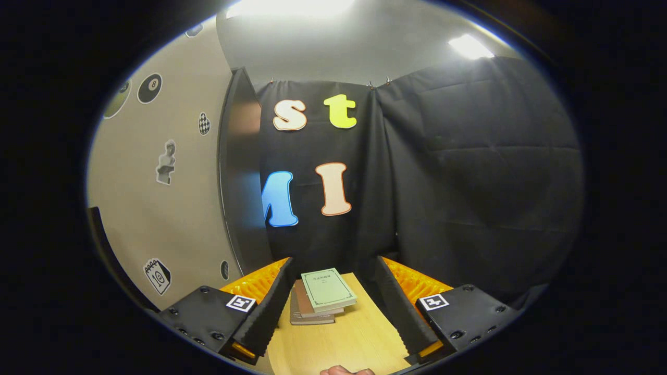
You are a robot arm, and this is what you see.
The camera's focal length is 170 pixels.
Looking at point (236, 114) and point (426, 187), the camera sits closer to point (236, 114).
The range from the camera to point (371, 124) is 0.882 m.
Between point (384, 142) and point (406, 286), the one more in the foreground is point (406, 286).
